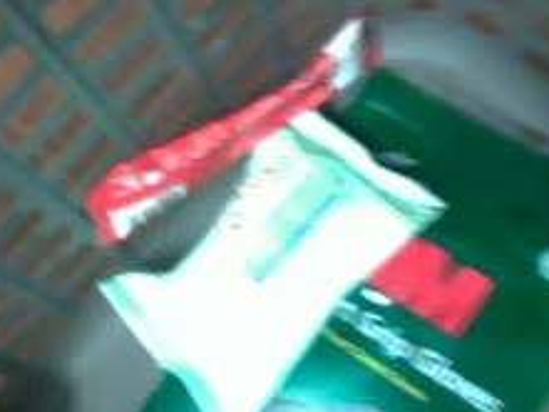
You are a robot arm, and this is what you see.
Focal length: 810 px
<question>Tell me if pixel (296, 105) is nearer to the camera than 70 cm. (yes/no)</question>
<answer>yes</answer>
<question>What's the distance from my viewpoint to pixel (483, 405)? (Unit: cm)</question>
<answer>The depth is 33.3 cm.</answer>
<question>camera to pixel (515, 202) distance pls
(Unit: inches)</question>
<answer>The camera is 14.0 in from pixel (515, 202).</answer>
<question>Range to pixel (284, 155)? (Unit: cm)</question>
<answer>35.8 cm.</answer>
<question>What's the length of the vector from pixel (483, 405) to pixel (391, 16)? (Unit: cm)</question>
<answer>17.3 cm or so.</answer>
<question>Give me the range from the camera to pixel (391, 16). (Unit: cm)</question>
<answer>The camera is 37.1 cm from pixel (391, 16).</answer>
